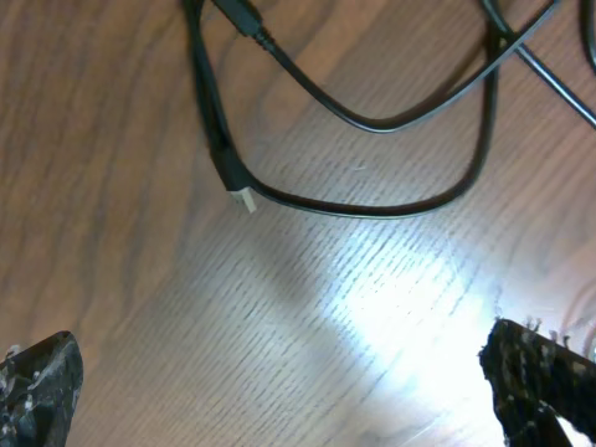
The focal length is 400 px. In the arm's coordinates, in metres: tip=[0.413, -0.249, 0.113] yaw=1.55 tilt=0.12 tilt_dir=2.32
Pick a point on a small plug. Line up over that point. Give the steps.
Small plug: at (235, 171)
Where the gripper would land: (253, 210)
Gap right in the image ≈ -0.008 m
Gap up in the image ≈ 0.021 m
Image right, in the arm's axes = (cos(yaw), sin(yaw)) = (cos(1.55), sin(1.55)) = (0.021, 1.000)
Image up, in the arm's axes = (-sin(yaw), cos(yaw)) = (-1.000, 0.021)
Move = gap right × image right + gap up × image up = -0.008 × (0.021, 1.000) + 0.021 × (-1.000, 0.021) = (-0.021, -0.008) m
Target = tip + move = (0.413, -0.249) + (-0.021, -0.008) = (0.392, -0.257) m
Length of the move = √((-0.021)² + (-0.008)²) = 0.022 m
Lined up already (within 0.02 m)? 0.022 ≥ 0.02, so no
